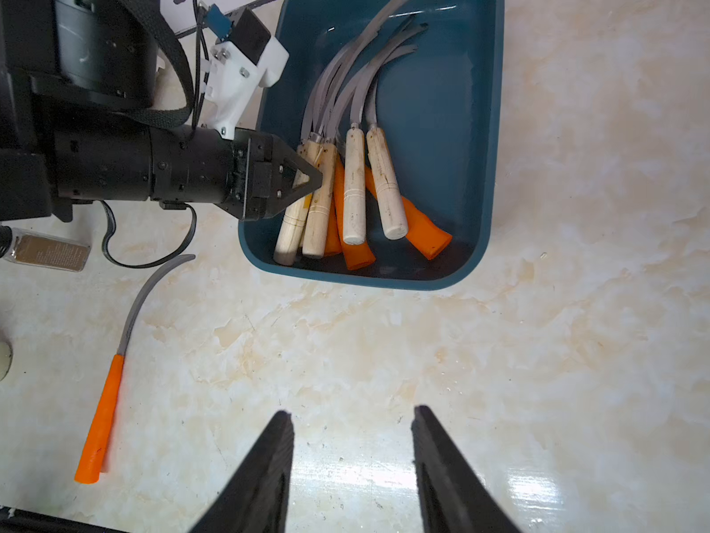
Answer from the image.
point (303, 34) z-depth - 15.2 in
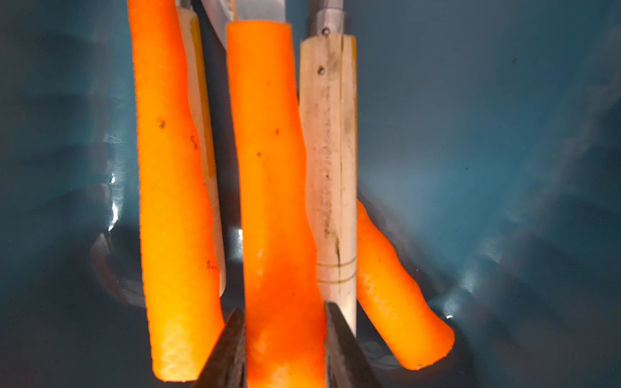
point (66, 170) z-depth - 4.5 in
